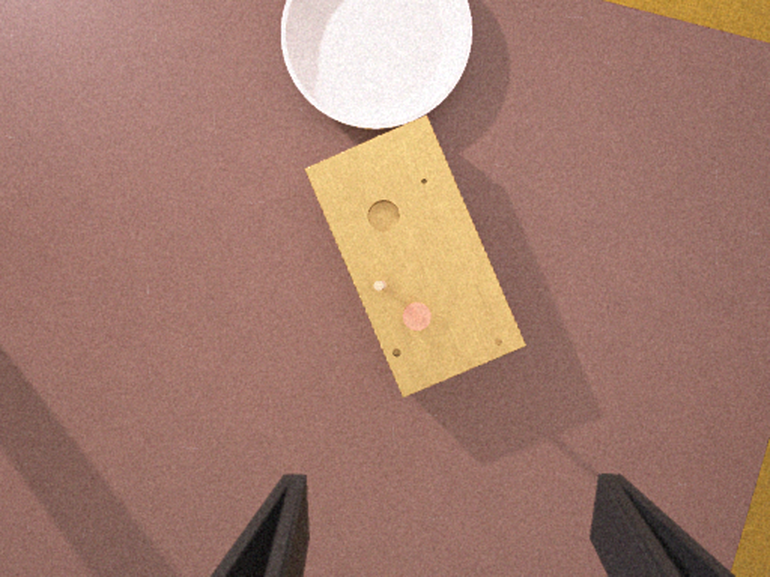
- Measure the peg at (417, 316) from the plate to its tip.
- 8 millimetres
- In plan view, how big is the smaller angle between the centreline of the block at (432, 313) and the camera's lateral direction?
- 67°
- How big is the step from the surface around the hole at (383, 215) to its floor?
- 8 millimetres
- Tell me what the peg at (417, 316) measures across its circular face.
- 19 millimetres
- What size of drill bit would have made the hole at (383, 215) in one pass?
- 22 millimetres
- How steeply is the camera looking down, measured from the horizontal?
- 88°
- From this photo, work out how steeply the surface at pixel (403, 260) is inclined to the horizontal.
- 0°
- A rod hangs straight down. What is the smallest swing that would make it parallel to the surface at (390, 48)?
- 90°
